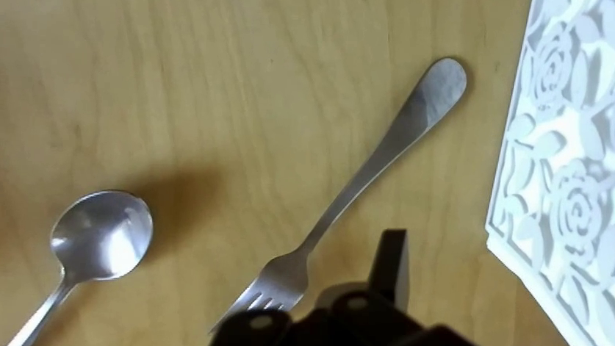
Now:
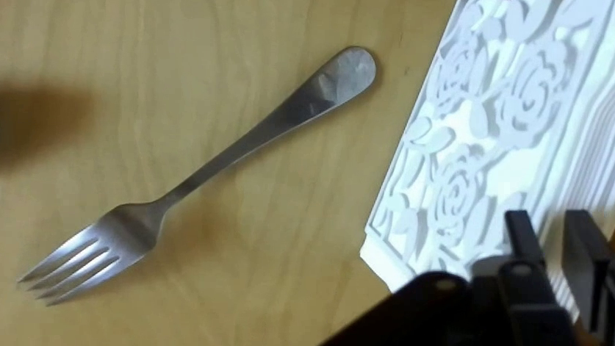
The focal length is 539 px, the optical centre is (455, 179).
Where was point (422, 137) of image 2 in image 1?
[527, 136]
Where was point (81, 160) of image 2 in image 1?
[226, 225]
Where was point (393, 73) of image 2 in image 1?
[483, 73]
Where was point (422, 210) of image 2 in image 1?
[543, 218]
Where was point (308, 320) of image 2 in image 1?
[449, 315]
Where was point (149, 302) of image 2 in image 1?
hidden
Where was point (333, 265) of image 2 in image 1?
[462, 264]
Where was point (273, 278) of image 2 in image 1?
[411, 286]
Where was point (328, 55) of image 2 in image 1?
[416, 75]
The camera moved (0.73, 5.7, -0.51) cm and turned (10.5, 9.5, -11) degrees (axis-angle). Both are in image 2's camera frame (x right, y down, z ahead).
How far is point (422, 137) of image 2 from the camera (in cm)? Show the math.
Same point in image 1: (527, 136)
Lens distortion: small
With the camera's turn undone = (527, 136) rotated by (-10.5, -9.5, 11) degrees = (435, 241)
Parallax in y = 241 - 137 = 104 px
Pixels from centre = 241 - 179 = 62 px
Depth = (focal length * move down - pixels from centre * move ahead) / parallax = (539 * 5.7 - 62 * (-0.51)) / 104 = (3072.3 - (-31.62)) / 104 = 3103.92 / 104 = 29.8 cm
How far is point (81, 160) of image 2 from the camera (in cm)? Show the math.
Same point in image 1: (226, 225)
Lens distortion: small
With the camera's turn undone = (226, 225) rotated by (-10.5, -9.5, 11) degrees = (88, 276)
Parallax in y = 276 - 160 = 116 px
Pixels from centre = 276 - 179 = 97 px
Depth = (focal length * move down - pixels from centre * move ahead) / parallax = (539 * 5.7 - 97 * (-0.51)) / 116 = (3072.3 - (-49.47)) / 116 = 3121.77 / 116 = 26.9 cm
